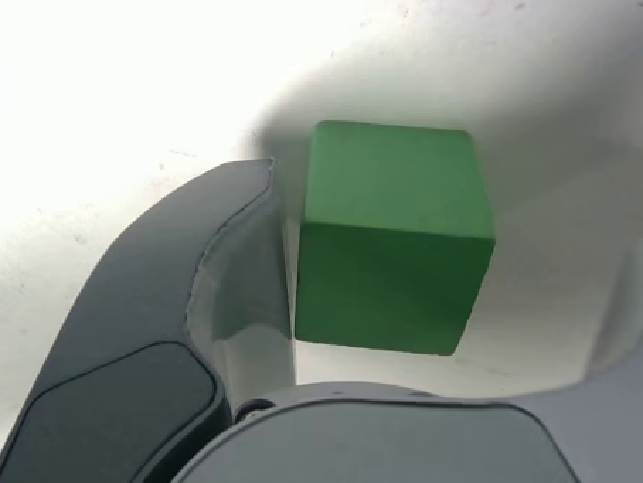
[request] Could you check which is nearer to the camera, the green cube @ x=394, y=230 or the point at x=82, y=74? Tell me briefly.
[reply] Closer: the green cube @ x=394, y=230
[request] Work out whether the point at x=554, y=57 or the point at x=64, y=269 is the more distant one. Tell me briefly.
[reply] The point at x=64, y=269, by depth.
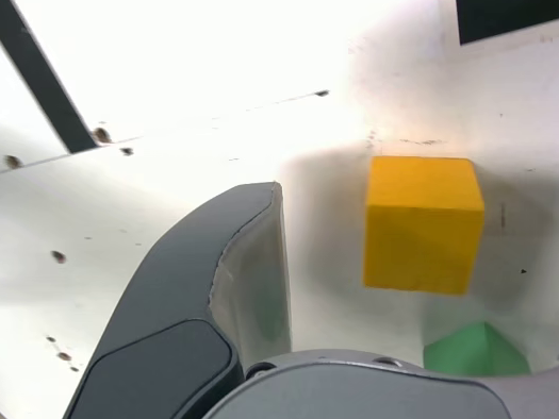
[request] Could you check which is nearer to the camera, the yellow cube @ x=423, y=224 or the point at x=508, y=371? Tell me briefly.
[reply] Closer: the yellow cube @ x=423, y=224
[request] Work out whether the point at x=7, y=306 or the point at x=365, y=315 is the more distant one. Tell me briefly.
[reply] The point at x=7, y=306, by depth.
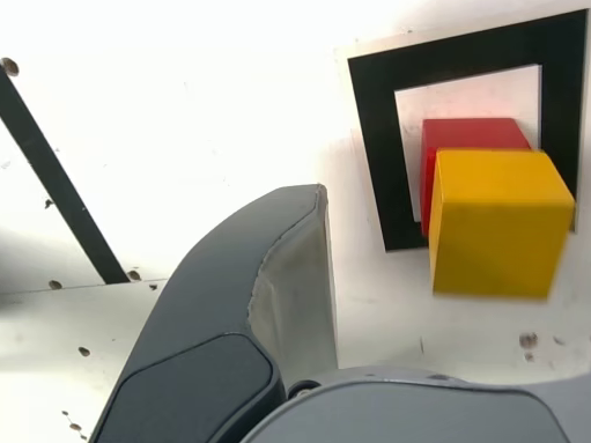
[request] Could you check which is nearer to the camera, the red cube @ x=470, y=134 or the yellow cube @ x=496, y=223? Tell me briefly.
[reply] Closer: the yellow cube
[request] Work out whether the point at x=453, y=182 or the point at x=372, y=52 is the more distant one. Tell me briefly.
[reply] The point at x=372, y=52, by depth.
